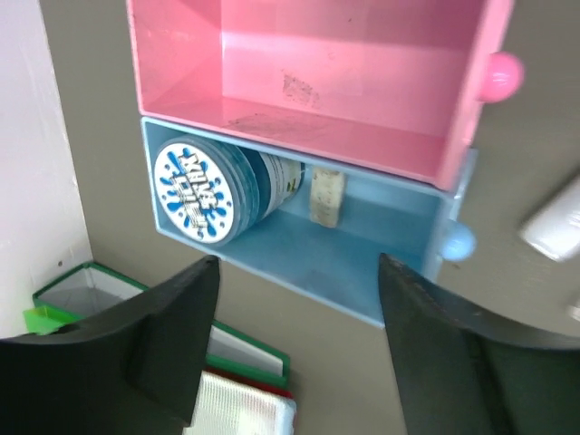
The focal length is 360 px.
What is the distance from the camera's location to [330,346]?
286 mm

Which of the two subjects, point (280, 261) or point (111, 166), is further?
point (111, 166)

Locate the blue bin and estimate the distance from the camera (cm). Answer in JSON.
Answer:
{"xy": [362, 290], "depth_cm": 17.8}

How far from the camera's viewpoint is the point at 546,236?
168mm

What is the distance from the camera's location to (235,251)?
0.20 m

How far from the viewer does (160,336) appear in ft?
0.29

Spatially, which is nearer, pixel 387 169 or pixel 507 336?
pixel 507 336

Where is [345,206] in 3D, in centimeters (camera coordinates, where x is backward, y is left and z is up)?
(-22.4, -3.2, 0.8)

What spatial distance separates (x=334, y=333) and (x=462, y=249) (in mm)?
146

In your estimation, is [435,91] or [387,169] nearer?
[387,169]

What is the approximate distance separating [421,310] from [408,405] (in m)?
0.04

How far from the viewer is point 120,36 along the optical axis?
282mm

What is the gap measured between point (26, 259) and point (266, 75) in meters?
0.34

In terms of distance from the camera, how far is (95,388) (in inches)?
2.44

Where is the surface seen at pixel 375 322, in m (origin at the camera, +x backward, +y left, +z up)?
(-0.162, -0.037, -0.048)

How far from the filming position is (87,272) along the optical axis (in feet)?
1.41

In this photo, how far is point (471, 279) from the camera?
0.684 ft

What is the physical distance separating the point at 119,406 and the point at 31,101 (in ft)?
1.25
